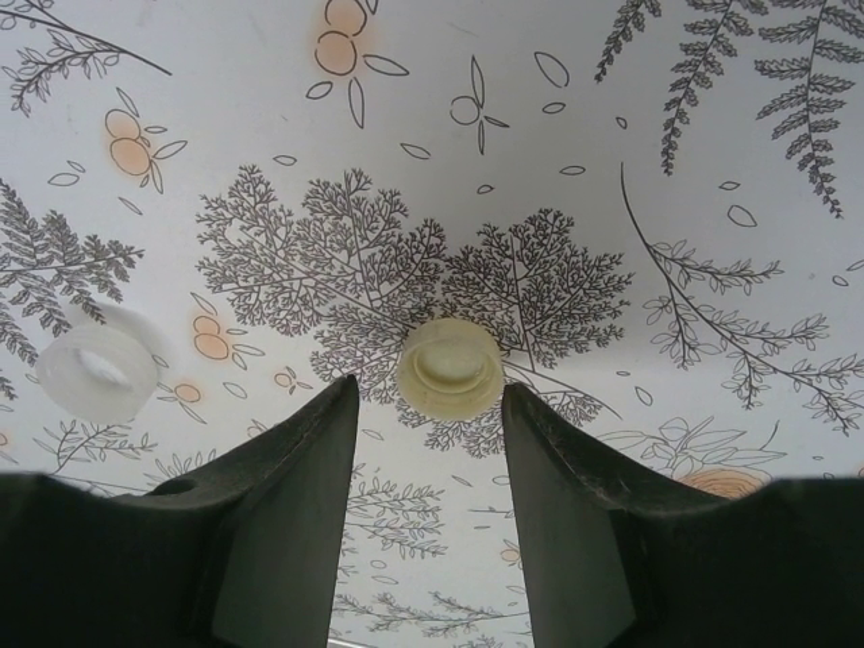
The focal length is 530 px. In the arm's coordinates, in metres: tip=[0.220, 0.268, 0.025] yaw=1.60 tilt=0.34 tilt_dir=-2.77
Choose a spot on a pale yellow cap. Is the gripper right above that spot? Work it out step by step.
Pale yellow cap: at (450, 365)
Going straight down, the gripper lands at: (432, 372)
Error right in the image ≈ 0.005 m
Error up in the image ≈ 0.002 m
Image right, in the arm's axes = (cos(yaw), sin(yaw)) = (cos(1.60), sin(1.60)) = (-0.029, 1.000)
Image up, in the arm's axes = (-sin(yaw), cos(yaw)) = (-1.000, -0.029)
Move = error right × image right + error up × image up = 0.005 × (-0.029, 1.000) + 0.002 × (-1.000, -0.029) = (-0.002, 0.005) m
Goal = tip + move = (0.220, 0.268) + (-0.002, 0.005) = (0.218, 0.273) m
Distance to move = √((-0.002)² + 0.005²) = 0.005 m
Lined up (within 0.02 m)? 0.005 < 0.02, so yes
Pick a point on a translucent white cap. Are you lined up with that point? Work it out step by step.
Translucent white cap: at (97, 371)
Going straight down, the gripper lands at: (432, 372)
Error right in the image ≈ -0.108 m
Error up in the image ≈ -0.008 m
Image right, in the arm's axes = (cos(yaw), sin(yaw)) = (cos(1.60), sin(1.60)) = (-0.029, 1.000)
Image up, in the arm's axes = (-sin(yaw), cos(yaw)) = (-1.000, -0.029)
Move = error right × image right + error up × image up = -0.108 × (-0.029, 1.000) + (-0.008) × (-1.000, -0.029) = (0.011, -0.108) m
Goal = tip + move = (0.220, 0.268) + (0.011, -0.108) = (0.231, 0.160) m
Distance to move = √(0.011² + (-0.108)²) = 0.109 m
Lined up (within 0.02 m)? 0.109 ≥ 0.02, so no
